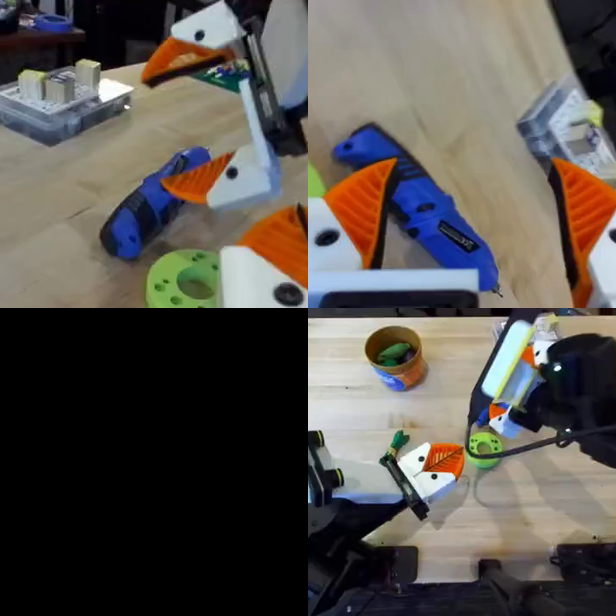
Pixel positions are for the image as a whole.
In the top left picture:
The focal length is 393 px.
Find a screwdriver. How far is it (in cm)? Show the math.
Pixel: (148, 208)
Opposite edges: (139, 185), (174, 217)
Size in pixels = √((174 - 139)² + (217 - 185)²) = 47 px
Real size ≈ 5.0 cm
Distance = focal length · real size / size in pixels = 393 · 5.0 / 47 = 41.8 cm
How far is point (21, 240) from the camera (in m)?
0.375
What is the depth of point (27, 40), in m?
1.150
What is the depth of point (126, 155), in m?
0.536
